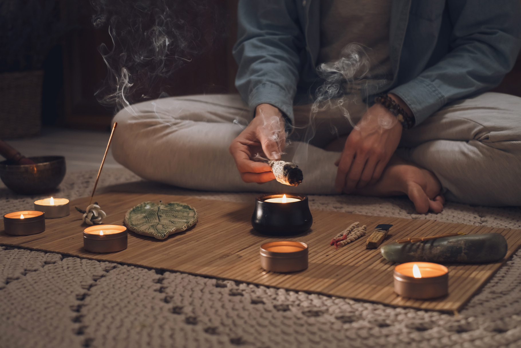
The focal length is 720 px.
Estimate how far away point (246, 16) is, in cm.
131.6
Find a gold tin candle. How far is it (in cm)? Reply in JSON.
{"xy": [421, 280], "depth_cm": 77.3}
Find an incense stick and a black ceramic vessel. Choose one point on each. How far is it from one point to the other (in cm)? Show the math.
Incense stick: at (103, 162), depth ~ 105.1 cm
Black ceramic vessel: at (282, 215), depth ~ 96.3 cm
Difference across the image ~ 26.9 cm
Depth difference = 105.1 - 96.3 = 8.8 cm
Straight-line distance = sqrt(difference across the image**2 + depth difference**2) = sqrt(26.9**2 + 8.8**2) = 28.3 cm
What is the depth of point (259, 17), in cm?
130.5
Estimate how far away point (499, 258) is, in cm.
86.6
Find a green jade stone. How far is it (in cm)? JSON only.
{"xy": [450, 250], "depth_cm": 85.9}
